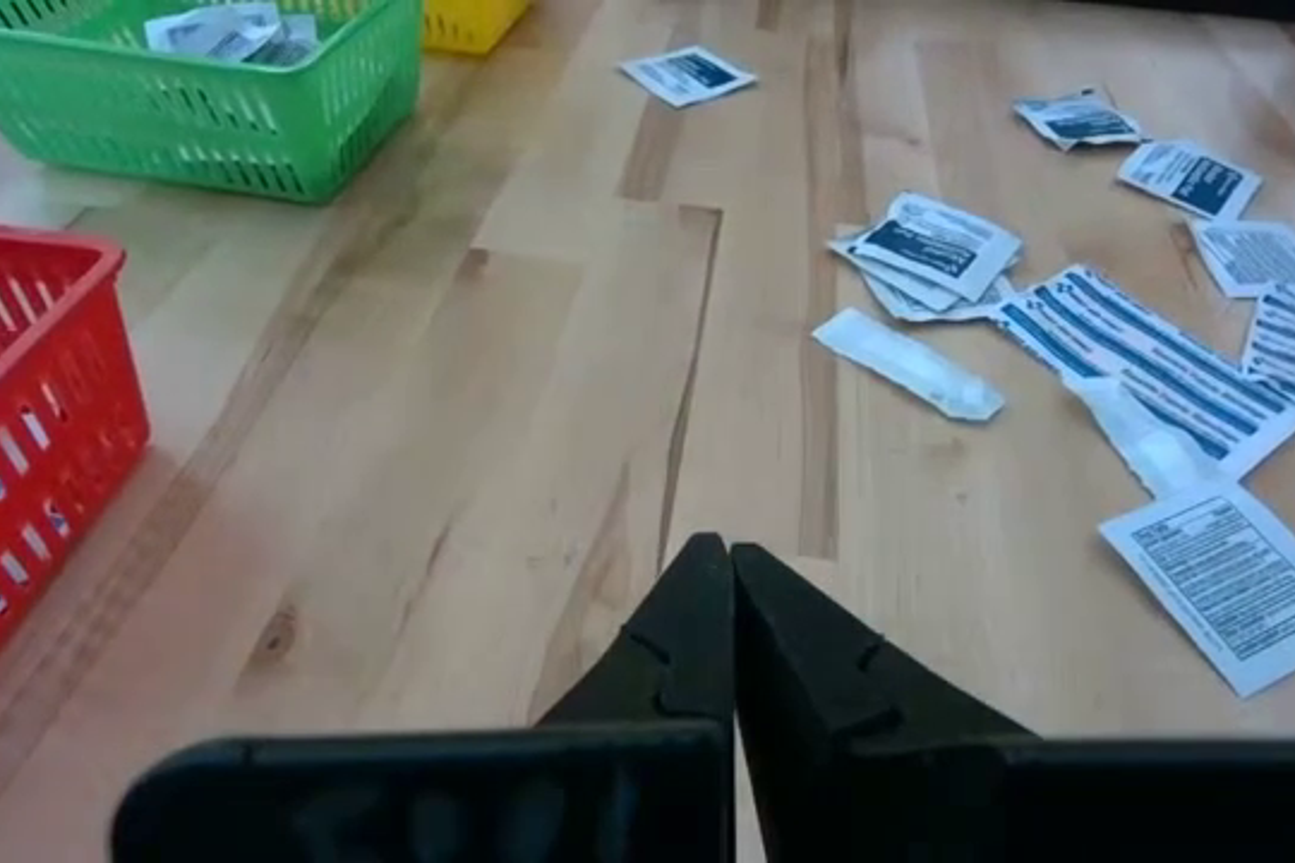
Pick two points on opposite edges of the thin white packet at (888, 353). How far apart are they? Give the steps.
Actual size ≈ 5.9 cm
Opposite edges: (831, 321), (993, 413)
Size in the image = √((993 − 831)² + (413 − 321)²) = 186 px
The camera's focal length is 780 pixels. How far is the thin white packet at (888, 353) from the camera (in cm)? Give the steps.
Depth = focal length × actual size ÷ size in the image = 780 × 5.9 ÷ 186 = 24.7 cm
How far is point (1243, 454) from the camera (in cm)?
22.5
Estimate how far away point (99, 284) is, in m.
0.17
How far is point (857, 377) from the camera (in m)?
0.24
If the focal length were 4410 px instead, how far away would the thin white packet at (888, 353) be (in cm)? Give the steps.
Depth = focal length × actual size ÷ size in the image = 4410 × 5.9 ÷ 186 = 139.9 cm
